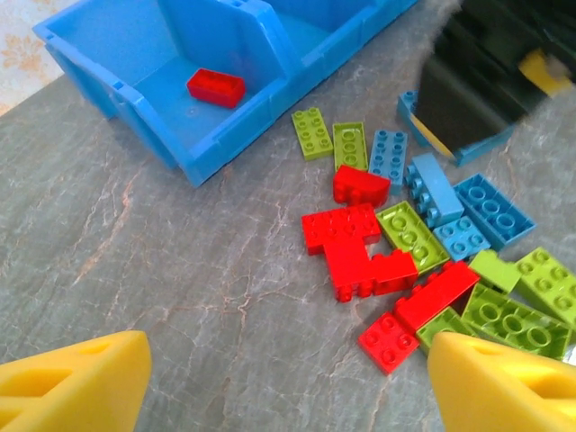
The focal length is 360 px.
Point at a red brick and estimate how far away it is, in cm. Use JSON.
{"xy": [216, 87], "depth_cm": 41.5}
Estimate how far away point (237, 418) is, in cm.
25.7
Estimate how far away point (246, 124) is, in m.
0.349
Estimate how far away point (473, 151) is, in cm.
33.2
